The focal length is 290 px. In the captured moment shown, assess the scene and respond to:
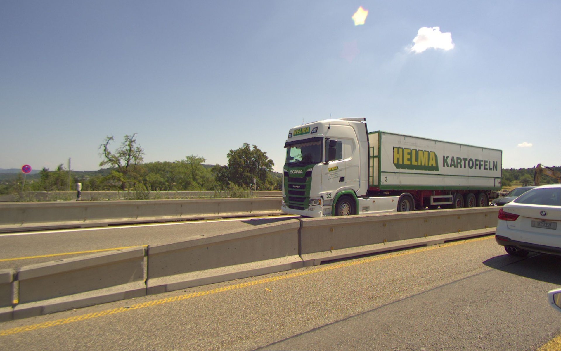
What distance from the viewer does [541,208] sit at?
14.2ft

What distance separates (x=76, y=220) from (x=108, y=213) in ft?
2.86

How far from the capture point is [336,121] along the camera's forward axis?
10.8 metres

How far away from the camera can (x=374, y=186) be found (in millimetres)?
11698

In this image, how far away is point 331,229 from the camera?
17.8 ft

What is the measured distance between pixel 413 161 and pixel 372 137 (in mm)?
2951

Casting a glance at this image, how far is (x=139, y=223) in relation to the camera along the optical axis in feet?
33.6

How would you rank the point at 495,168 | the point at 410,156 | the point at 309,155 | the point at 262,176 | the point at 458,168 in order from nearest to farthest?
the point at 309,155 → the point at 410,156 → the point at 458,168 → the point at 495,168 → the point at 262,176

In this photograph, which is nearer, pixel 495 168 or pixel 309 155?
pixel 309 155

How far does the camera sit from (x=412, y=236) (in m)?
6.80

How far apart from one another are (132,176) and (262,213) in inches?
1571

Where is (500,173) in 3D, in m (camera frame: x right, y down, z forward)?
(13.65, -0.24, 18.00)

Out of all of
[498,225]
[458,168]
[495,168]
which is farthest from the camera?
[495,168]

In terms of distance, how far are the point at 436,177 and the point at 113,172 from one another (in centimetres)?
4109

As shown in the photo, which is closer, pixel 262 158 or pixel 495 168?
pixel 495 168

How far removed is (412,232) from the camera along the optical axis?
6.81 metres

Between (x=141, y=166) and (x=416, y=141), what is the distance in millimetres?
41681

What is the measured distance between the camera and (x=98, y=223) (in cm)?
936

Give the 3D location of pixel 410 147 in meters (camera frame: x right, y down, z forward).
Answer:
(5.80, -1.32, 13.07)

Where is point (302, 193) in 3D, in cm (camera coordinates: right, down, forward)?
(80, 62, 1158)

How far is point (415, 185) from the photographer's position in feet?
43.5

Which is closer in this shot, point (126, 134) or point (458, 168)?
point (458, 168)

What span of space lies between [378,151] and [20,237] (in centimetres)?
1245
